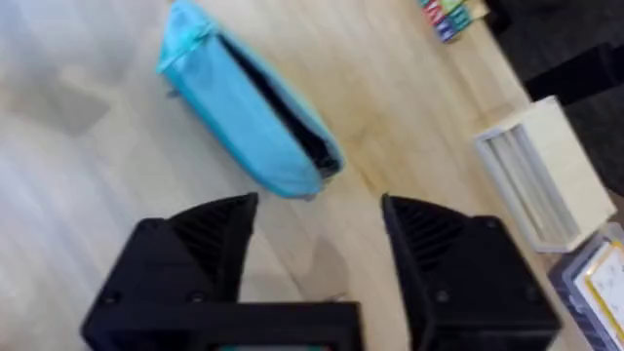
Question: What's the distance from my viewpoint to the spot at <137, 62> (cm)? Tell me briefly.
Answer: Its depth is about 38.4 cm.

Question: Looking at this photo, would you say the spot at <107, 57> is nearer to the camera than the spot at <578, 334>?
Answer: yes

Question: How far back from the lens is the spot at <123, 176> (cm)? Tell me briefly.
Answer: I'd say 35.9 cm.

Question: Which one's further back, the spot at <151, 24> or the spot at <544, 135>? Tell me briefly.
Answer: The spot at <544, 135>, it's more distant.

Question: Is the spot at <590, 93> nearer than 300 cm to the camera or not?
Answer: yes

